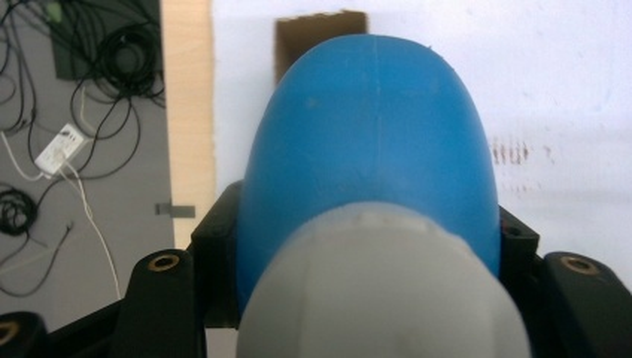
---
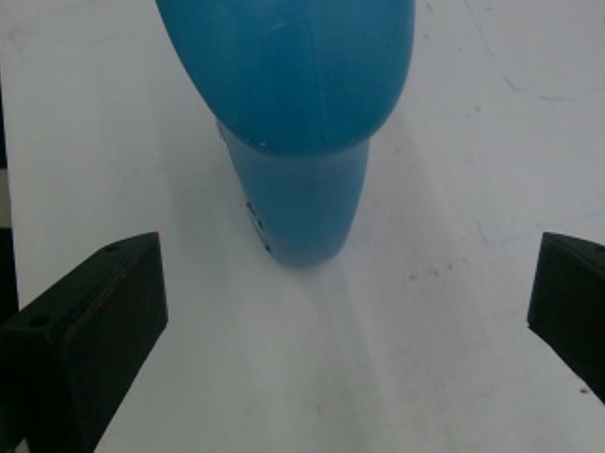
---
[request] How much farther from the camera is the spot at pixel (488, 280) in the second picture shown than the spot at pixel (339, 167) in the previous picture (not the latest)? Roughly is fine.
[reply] 15 cm
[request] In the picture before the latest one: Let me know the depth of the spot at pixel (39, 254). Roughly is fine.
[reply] roughly 123 cm
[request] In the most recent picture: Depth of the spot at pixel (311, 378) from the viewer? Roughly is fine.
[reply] roughly 21 cm
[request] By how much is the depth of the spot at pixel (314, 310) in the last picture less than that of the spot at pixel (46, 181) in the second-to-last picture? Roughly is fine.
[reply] 97 cm
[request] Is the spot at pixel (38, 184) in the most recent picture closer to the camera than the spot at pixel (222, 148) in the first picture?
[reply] yes
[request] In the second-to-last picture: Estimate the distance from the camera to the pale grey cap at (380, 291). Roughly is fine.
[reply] roughly 5 cm
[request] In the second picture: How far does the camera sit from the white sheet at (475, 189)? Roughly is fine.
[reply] roughly 24 cm
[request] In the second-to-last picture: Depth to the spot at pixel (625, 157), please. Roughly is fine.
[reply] roughly 49 cm
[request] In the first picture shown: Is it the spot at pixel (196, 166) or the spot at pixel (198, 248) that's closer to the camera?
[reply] the spot at pixel (198, 248)
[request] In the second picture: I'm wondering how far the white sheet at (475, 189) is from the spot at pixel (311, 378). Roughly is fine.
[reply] roughly 14 cm
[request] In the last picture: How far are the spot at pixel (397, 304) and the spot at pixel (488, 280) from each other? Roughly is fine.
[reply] roughly 5 cm
